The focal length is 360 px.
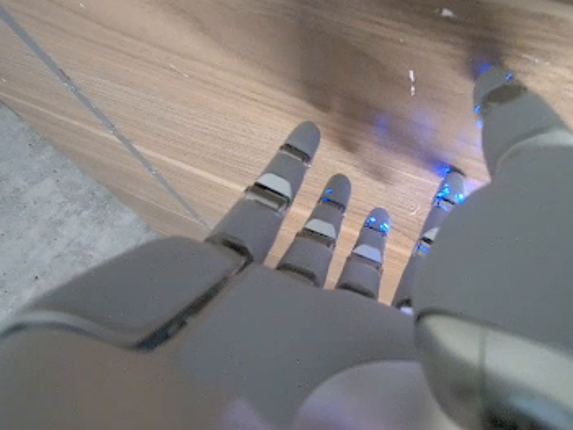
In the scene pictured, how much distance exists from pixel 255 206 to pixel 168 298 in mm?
44

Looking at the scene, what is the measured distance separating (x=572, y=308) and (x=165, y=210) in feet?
1.990

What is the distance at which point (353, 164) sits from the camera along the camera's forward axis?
0.210 metres

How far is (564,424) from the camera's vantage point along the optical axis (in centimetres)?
3.4

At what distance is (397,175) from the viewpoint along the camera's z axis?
19.4 cm

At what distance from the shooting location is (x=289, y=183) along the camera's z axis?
0.397 ft

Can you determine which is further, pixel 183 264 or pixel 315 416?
pixel 183 264

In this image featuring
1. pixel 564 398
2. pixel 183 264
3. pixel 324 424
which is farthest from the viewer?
pixel 183 264

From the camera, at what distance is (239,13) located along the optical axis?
0.536 feet

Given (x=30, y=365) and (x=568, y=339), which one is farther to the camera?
(x=30, y=365)

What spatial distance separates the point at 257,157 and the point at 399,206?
10.9cm

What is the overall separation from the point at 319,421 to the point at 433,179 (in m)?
0.149

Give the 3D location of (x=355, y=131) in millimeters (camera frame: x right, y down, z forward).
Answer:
(36, -40, 184)

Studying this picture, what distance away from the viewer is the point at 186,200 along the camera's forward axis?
489mm

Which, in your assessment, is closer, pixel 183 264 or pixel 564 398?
pixel 564 398

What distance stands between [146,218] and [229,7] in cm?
61.4

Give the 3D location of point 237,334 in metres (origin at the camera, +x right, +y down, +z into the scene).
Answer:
(-0.007, 0.018, 0.066)

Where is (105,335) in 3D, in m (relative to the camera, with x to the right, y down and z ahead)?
(-0.025, 0.016, 0.064)

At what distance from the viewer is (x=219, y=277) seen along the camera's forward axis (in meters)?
0.075

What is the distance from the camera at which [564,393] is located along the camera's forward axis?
3.4 cm

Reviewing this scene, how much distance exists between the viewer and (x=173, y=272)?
0.243ft

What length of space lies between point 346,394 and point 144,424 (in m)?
0.027

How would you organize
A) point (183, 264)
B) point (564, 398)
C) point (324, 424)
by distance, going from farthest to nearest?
point (183, 264) → point (324, 424) → point (564, 398)
